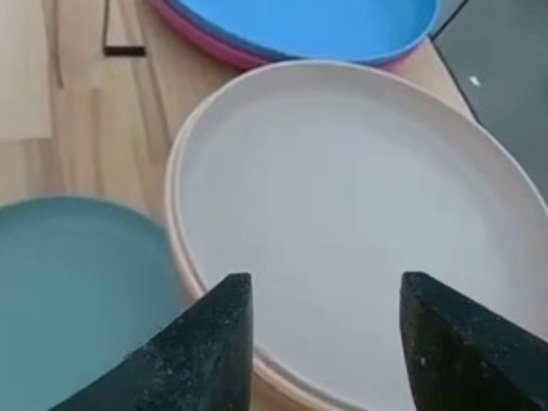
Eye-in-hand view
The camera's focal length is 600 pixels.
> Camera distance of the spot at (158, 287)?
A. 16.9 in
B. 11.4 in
A
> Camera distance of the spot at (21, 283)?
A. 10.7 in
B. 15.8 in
B
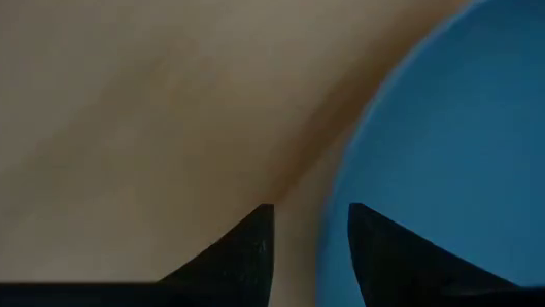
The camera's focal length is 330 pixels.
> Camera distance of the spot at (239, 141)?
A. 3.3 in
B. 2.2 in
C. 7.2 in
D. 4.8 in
D
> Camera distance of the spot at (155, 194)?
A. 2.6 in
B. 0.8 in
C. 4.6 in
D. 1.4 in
C
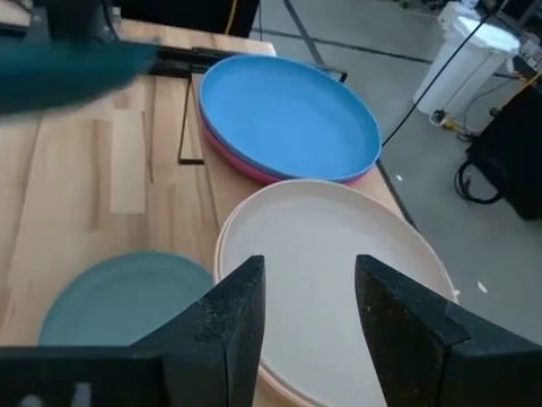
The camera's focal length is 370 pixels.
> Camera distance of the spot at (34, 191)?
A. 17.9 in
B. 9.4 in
A
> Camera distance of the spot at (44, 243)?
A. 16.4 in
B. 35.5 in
A
